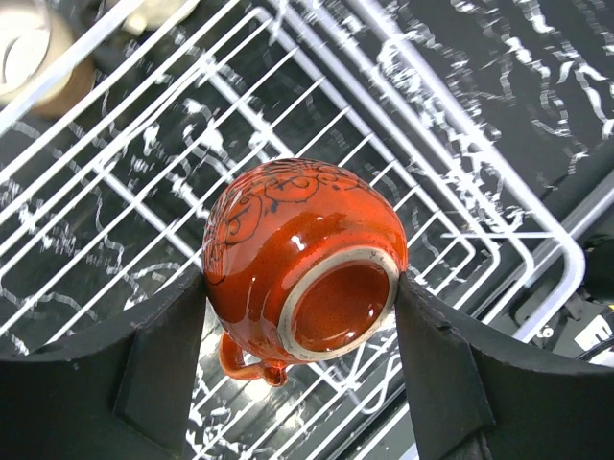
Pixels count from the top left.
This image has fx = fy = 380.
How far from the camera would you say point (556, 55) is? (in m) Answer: 0.356 meters
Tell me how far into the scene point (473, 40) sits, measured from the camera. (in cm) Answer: 34.1 centimeters
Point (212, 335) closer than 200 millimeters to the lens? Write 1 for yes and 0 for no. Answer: 0
